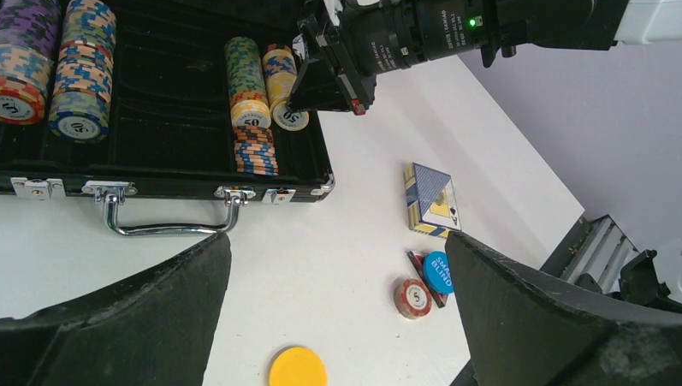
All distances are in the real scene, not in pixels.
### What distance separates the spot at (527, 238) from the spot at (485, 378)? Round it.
about 50 cm

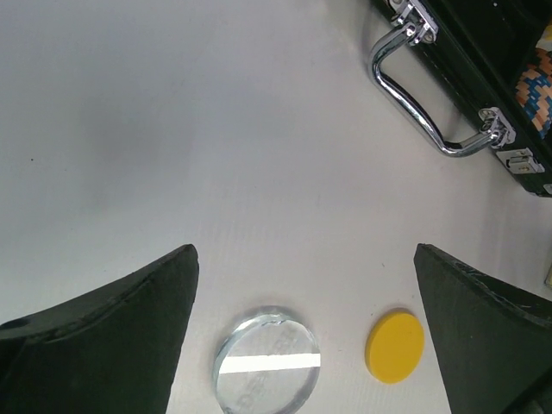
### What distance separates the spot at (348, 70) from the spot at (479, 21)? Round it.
about 11 cm

